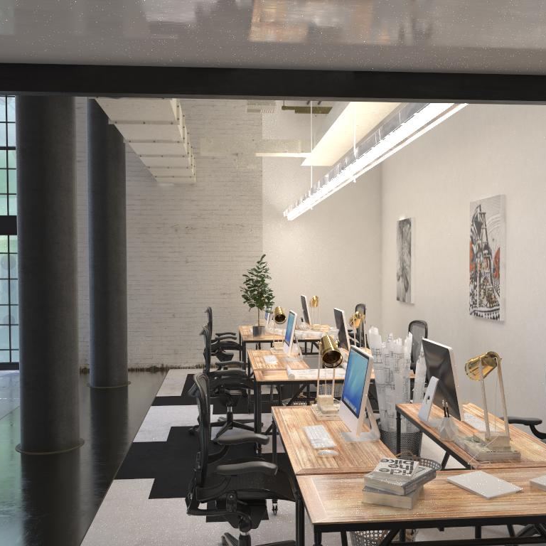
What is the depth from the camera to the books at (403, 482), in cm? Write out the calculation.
Edges: (364, 484), (435, 475)
True span across the line of sight ≈ 29.7 cm
Span in pixels = sqrt((435 - 364)^2 + (484 - 475)^2) = 72 px
Focal length ≈ 630 px
Distance = focal length * true span / span in pixels = 630 * 29.7 / 72 = 259.9 cm
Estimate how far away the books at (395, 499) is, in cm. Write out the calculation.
Edges: (362, 496), (418, 496)
True span across the line of sight ≈ 23.1 cm
Span in pixels = 418 - 362 = 56 px
Distance = focal length * true span / span in pixels = 630 * 23.1 / 56 = 259.9 cm
